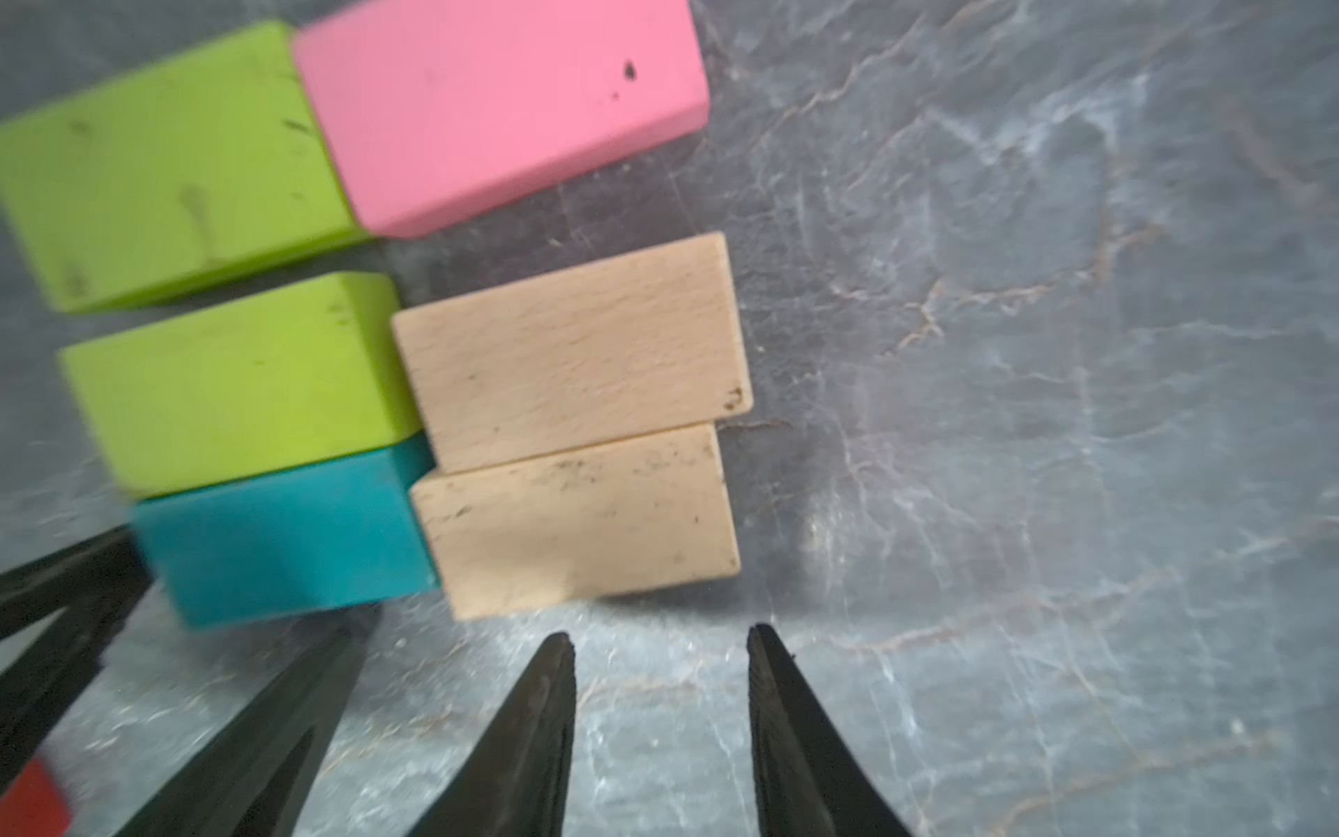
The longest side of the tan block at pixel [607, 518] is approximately 2.4 inches.
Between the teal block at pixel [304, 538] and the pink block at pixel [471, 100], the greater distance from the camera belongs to the teal block.
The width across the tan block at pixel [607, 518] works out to 1.1 inches.
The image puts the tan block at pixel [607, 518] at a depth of 3.5 inches.
